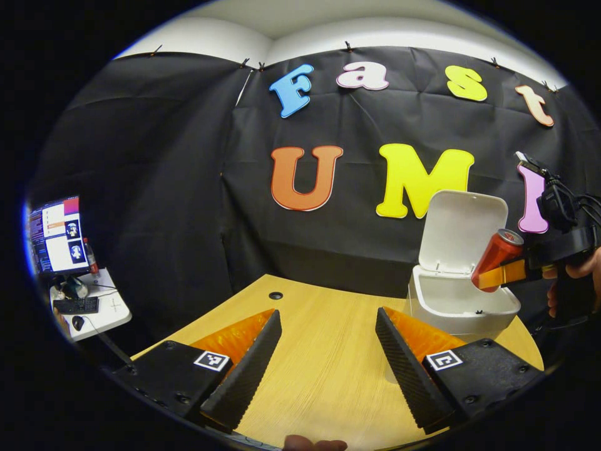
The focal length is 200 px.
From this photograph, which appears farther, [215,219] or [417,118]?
[215,219]

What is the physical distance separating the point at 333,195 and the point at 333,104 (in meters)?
0.394

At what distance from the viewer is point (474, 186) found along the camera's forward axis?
18.00 inches

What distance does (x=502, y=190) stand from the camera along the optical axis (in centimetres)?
41.4

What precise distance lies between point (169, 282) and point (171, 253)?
14.4 centimetres

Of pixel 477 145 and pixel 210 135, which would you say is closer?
pixel 477 145

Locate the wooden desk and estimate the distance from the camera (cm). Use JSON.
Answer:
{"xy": [322, 338], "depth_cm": 42.8}

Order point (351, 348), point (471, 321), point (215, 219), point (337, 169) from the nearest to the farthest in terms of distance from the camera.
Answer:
point (471, 321), point (351, 348), point (337, 169), point (215, 219)

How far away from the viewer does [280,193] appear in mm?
755

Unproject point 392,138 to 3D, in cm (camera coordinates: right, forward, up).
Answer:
(28.8, 54.7, 32.8)

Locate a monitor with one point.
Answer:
(54, 233)

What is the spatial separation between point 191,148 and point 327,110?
1.846 ft

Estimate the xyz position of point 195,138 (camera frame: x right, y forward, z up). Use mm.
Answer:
(-460, 692, 410)

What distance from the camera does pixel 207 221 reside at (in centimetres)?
83.8

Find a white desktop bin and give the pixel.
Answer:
[462,304]

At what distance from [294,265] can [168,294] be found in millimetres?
587

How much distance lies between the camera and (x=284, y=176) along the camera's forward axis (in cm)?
73.5

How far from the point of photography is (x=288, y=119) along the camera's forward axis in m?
0.686

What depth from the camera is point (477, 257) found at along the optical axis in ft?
0.977

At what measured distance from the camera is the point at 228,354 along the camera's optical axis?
7.8cm
